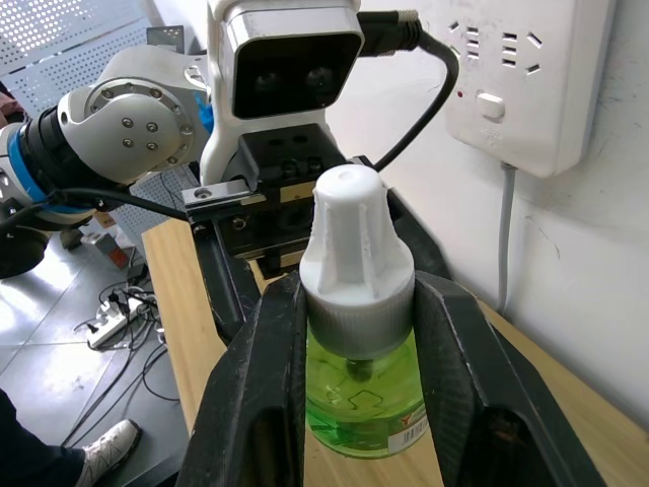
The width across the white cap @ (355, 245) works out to 2.6 cm.
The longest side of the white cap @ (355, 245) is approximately 4.6 cm.
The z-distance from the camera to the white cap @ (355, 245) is 8.0 cm.
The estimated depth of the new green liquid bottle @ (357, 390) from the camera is 10.1 cm.
